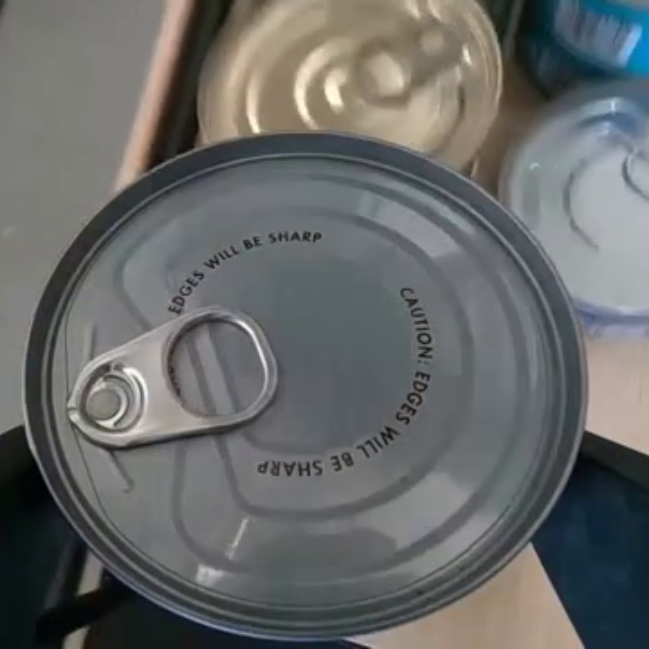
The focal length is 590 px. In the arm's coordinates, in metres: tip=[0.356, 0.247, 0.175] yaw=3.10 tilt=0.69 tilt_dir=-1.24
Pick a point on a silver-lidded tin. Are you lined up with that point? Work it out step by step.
Silver-lidded tin: at (305, 383)
Spot straight below the gripper: (296, 432)
Gap right in the picture: about 0.007 m
Gap up in the picture: about 0.004 m
Picture right, in the arm's axes = (cos(yaw), sin(yaw)) = (cos(3.10), sin(3.10)) = (-0.999, 0.042)
Picture up, in the arm's axes = (-sin(yaw), cos(yaw)) = (-0.042, -0.999)
Move = gap right * picture right + gap up * picture up = 0.007 * (-0.999, 0.042) + 0.004 * (-0.042, -0.999) = (-0.007, -0.004) m
New position = tip + move = (0.356, 0.247) + (-0.007, -0.004) = (0.349, 0.243) m
Distance to move = sqrt((-0.007)^2 + (-0.004)^2) = 0.008 m
Lined up (within 0.02 m)? 0.008 < 0.02, so yes
